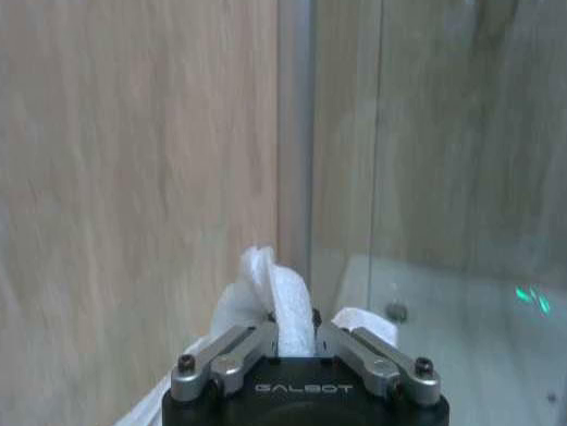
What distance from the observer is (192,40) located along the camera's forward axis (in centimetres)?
23.8

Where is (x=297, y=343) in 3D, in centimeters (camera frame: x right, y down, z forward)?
(0.6, 4.4, 16.2)

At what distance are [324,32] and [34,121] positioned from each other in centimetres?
34.0

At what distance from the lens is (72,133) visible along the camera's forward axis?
0.16 meters

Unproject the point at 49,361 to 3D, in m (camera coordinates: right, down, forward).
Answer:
(-0.105, 0.050, 0.157)

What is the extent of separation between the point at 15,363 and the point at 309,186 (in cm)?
35.2

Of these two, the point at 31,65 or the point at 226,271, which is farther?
the point at 226,271

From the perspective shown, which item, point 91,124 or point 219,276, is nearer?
point 91,124

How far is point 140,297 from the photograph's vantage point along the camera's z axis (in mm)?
213

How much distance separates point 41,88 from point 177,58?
9.5 centimetres

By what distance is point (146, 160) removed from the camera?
20.5 centimetres

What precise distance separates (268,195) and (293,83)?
0.10m

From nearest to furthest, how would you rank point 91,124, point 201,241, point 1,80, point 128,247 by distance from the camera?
point 1,80
point 91,124
point 128,247
point 201,241

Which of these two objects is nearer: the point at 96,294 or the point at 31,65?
the point at 31,65

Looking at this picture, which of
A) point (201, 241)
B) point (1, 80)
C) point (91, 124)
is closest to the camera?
point (1, 80)

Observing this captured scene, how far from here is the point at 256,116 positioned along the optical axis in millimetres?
356

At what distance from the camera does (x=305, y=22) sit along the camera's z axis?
404mm

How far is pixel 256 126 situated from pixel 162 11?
0.16 m

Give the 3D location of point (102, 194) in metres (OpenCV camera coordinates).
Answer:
(-0.092, -0.007, 0.178)

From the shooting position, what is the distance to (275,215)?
0.44m

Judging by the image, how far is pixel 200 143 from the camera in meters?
0.26

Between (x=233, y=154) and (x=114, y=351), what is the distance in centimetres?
16.1

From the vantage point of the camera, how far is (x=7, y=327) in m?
0.14
